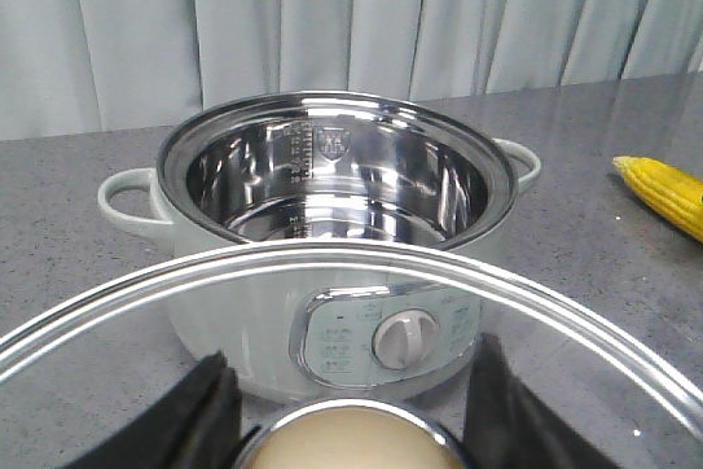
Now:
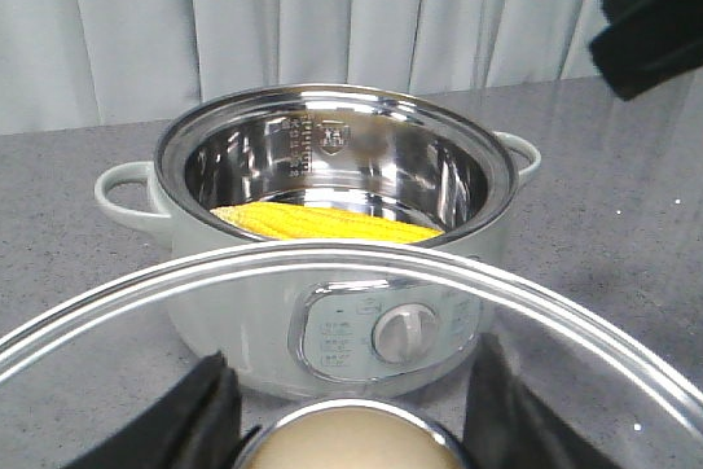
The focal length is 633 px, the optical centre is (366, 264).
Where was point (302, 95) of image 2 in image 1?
[303, 102]
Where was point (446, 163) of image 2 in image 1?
[446, 170]
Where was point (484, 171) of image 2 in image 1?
[484, 178]
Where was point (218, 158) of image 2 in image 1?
[219, 165]
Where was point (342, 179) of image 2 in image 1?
[343, 185]
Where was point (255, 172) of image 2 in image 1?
[257, 179]
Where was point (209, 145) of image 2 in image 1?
[210, 152]
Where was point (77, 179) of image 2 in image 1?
[78, 184]
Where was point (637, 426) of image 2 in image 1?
[637, 432]
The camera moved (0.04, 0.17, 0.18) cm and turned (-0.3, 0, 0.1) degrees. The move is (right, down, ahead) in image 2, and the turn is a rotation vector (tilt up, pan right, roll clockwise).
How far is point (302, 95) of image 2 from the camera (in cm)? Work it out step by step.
In image 1: (303, 102)
Lens distortion: small
With the camera's turn undone = (303, 102) rotated by (0.3, 0, -0.1) degrees = (303, 99)
Shift in y = 99 - 95 = 4 px, too small to triangulate
Depth by eye ≈ 50.5 cm
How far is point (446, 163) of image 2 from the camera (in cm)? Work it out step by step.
In image 1: (446, 170)
Lens distortion: small
With the camera's turn undone = (446, 170) rotated by (0.3, 0, -0.1) degrees = (446, 166)
Shift in y = 166 - 163 = 3 px, too small to triangulate
Depth by eye ≈ 48.0 cm
